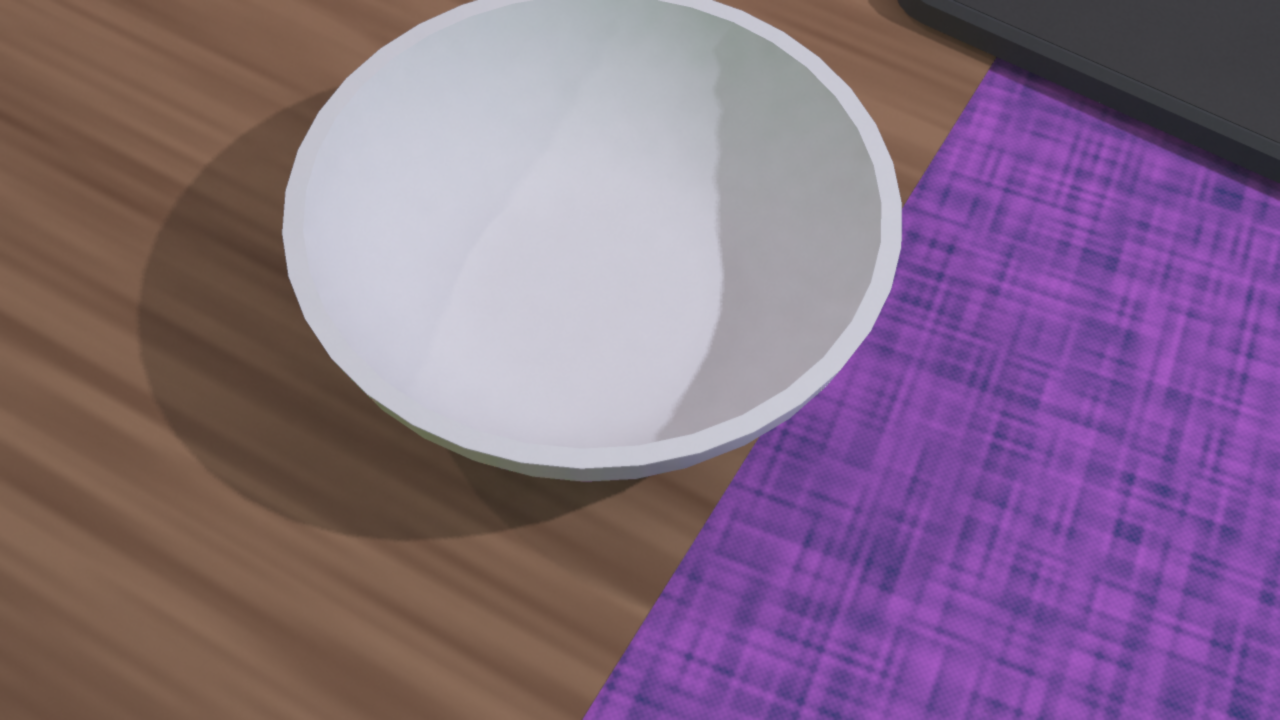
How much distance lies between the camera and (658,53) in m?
0.25

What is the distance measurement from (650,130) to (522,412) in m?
0.06

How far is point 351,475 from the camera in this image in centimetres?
22.5

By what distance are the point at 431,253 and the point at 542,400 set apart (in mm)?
33

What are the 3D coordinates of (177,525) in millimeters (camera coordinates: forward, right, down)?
(220, -70, 25)

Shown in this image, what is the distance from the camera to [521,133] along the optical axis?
0.25 meters

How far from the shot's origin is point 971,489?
0.23 m

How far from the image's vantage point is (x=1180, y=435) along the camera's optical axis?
232mm

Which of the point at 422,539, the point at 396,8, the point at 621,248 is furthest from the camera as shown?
the point at 396,8

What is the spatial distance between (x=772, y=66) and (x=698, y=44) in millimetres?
14

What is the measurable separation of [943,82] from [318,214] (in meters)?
0.12

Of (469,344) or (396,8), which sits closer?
(469,344)

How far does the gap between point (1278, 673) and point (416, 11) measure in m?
0.19

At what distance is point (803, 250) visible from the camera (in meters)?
0.24

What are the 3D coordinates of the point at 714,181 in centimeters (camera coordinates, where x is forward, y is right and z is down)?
(24.9, 1.3, -3.0)

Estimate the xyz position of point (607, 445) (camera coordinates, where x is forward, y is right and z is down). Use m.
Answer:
(0.219, -0.005, 0.013)

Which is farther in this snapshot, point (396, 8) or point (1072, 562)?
point (396, 8)

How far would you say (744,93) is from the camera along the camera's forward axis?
24.4 cm

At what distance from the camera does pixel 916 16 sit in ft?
0.91

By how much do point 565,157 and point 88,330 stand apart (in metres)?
0.08

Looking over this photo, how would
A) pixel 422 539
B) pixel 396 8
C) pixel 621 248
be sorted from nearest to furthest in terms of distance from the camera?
pixel 422 539 < pixel 621 248 < pixel 396 8

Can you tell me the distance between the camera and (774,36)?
0.777ft
